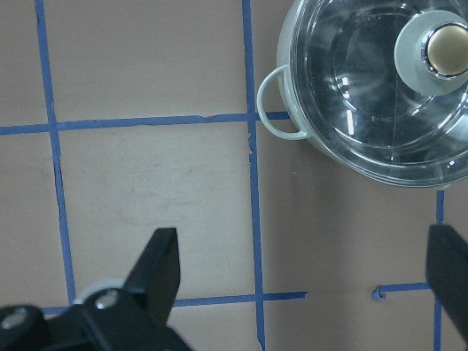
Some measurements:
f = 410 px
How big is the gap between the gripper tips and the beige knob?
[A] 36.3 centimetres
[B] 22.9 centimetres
B
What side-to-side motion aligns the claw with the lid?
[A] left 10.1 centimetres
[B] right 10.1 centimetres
B
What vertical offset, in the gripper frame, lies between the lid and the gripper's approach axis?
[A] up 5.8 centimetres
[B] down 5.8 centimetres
A
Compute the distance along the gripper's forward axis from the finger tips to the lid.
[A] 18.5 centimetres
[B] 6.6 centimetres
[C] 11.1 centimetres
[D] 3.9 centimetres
A
